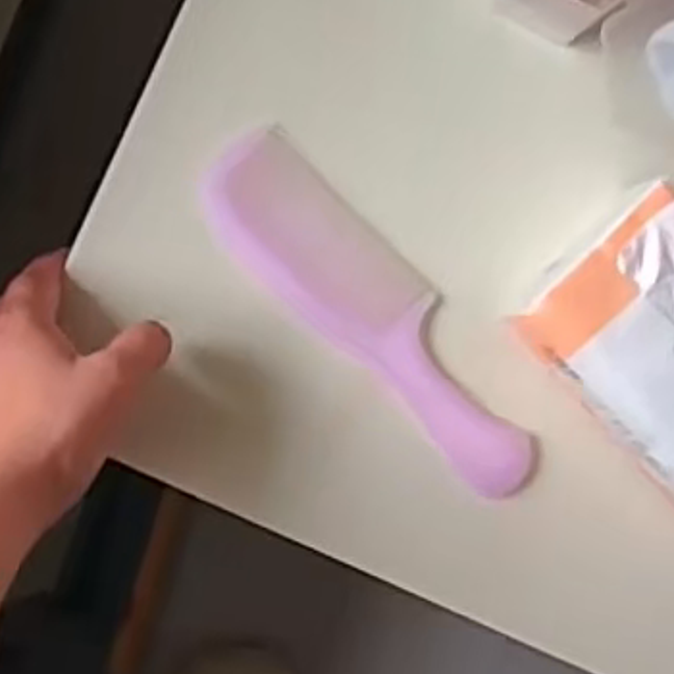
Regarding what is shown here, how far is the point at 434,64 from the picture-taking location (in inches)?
22.56

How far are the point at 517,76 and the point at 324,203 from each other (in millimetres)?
111

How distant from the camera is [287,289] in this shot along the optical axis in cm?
56.6

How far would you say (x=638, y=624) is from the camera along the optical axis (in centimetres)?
58.6

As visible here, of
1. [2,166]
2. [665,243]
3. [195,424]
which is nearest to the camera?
[665,243]

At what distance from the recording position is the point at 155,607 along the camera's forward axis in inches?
39.35

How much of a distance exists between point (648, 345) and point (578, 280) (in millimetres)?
41

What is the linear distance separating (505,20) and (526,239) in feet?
0.34

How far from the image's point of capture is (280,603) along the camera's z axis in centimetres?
102.4

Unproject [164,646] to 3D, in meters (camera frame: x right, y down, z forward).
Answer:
(-0.149, 0.268, 1.016)

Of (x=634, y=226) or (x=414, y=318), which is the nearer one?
(x=634, y=226)

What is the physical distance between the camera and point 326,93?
0.57 m

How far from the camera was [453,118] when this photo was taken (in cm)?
57.6

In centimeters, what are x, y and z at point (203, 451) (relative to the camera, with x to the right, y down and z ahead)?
(-6.3, 5.5, 55.9)

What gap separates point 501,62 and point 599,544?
24.1 cm

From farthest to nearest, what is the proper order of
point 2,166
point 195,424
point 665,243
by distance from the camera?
point 2,166 > point 195,424 > point 665,243

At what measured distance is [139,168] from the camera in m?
0.57

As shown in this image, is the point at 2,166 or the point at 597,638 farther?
the point at 2,166

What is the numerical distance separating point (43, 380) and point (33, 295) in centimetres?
7.0

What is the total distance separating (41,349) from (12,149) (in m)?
0.54

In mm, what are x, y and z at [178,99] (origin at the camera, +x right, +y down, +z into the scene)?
(-74, -112, 567)

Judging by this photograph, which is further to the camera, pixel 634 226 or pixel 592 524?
pixel 592 524

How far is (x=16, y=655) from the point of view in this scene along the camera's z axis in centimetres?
94.5
